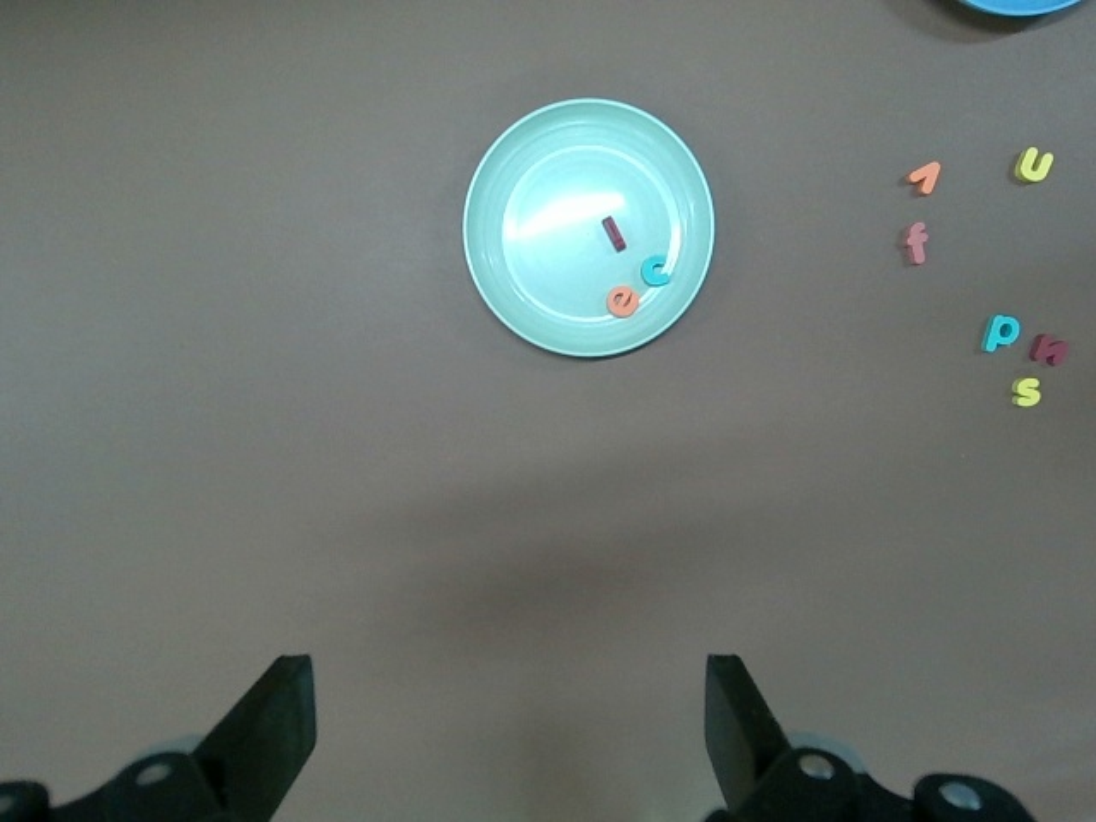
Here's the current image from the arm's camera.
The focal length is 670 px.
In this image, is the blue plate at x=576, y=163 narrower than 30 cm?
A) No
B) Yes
B)
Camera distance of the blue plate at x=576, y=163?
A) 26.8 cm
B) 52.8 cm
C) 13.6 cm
B)
